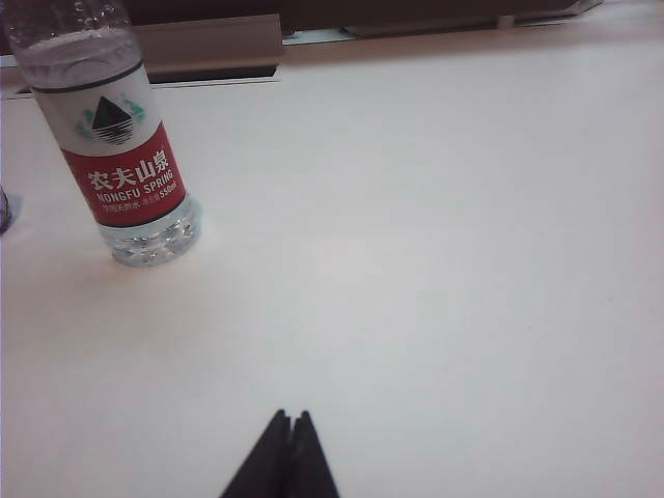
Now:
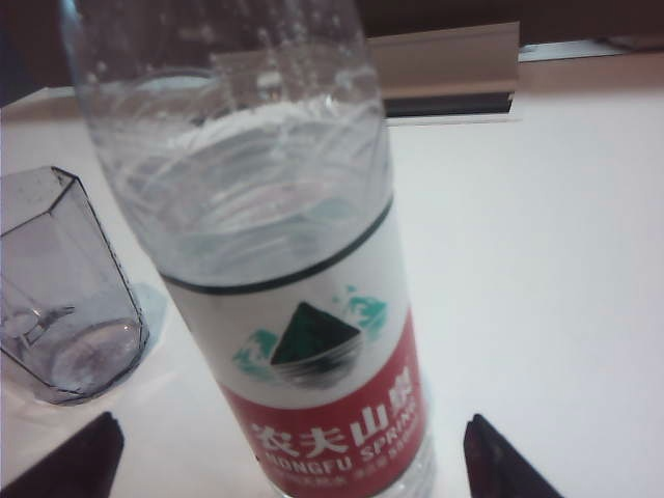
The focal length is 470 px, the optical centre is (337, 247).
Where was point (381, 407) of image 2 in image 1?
[150, 163]
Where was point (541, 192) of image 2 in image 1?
[282, 118]
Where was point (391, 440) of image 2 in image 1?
[159, 185]
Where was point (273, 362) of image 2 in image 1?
[93, 128]
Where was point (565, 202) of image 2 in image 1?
[294, 122]
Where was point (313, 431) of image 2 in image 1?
[117, 169]
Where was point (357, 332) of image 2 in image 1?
[130, 117]
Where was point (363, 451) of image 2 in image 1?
[145, 187]
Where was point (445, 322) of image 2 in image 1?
[215, 181]
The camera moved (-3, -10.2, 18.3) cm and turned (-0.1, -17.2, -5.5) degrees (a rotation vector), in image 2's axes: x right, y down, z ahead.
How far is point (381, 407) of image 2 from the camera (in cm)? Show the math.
Match in image 1: (150, 163)
Lens distortion: small
Without the rotation = (150, 163) rotated by (0.1, 17.2, 5.5) degrees = (308, 158)
Disparity in y = 158 - 407 = -249 px
Pixels from centre = 158 - 247 = -89 px
Depth = (focal length * move down - pixels from centre * move ahead) / disparity = (470 * (-10.2) - (-89) * 18.3) / (-249) = (-4794 - (-1628.7)) / (-249) = -3165.3 / (-249) = 12.7 cm
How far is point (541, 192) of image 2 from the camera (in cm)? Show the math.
Match in image 1: (282, 118)
Lens distortion: small
Without the rotation = (282, 118) rotated by (0.1, 17.2, 5.5) degrees = (437, 117)
Disparity in x = 437 - 541 = -104 px
Pixels from centre = 437 - 337 = 100 px
Depth = (focal length * move right - pixels from centre * move ahead) / disparity = (470 * (-3) - 100 * 18.3) / (-104) = (-1410 - 1830) / (-104) = -3240 / (-104) = 31.2 cm
